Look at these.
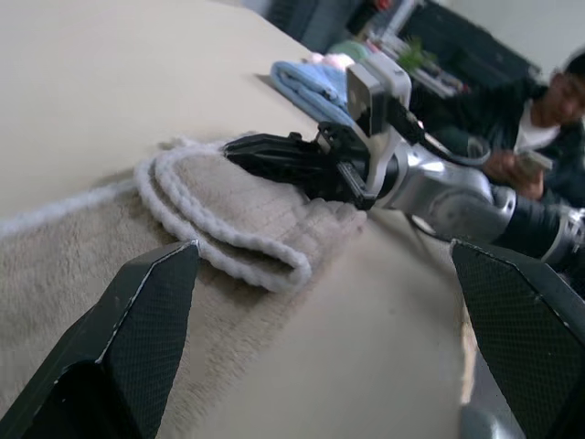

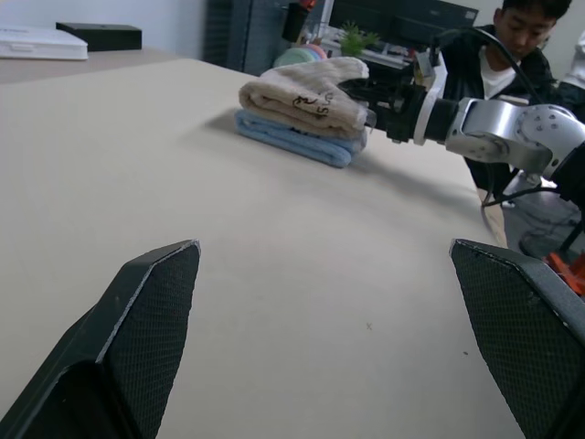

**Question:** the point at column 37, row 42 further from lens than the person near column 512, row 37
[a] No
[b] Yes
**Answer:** a

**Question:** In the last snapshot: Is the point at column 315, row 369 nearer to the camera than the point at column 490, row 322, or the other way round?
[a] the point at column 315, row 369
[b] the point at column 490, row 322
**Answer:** b

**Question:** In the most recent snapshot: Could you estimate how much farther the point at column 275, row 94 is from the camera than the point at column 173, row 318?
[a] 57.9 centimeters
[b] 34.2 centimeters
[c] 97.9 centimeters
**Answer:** b

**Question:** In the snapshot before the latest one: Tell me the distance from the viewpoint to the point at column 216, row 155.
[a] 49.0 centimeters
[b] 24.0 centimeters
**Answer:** b

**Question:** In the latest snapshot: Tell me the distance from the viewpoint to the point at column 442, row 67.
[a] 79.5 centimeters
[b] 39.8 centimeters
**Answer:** b

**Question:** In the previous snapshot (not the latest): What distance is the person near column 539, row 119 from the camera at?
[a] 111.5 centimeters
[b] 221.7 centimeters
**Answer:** a

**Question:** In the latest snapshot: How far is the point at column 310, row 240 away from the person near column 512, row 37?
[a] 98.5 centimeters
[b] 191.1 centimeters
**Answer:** a

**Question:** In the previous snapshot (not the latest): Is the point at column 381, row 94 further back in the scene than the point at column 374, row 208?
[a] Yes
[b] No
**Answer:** b

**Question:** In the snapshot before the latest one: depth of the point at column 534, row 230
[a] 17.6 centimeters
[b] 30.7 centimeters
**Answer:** b

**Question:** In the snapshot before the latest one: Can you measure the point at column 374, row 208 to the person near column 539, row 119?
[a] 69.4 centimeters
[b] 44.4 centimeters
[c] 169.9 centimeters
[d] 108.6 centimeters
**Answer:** d

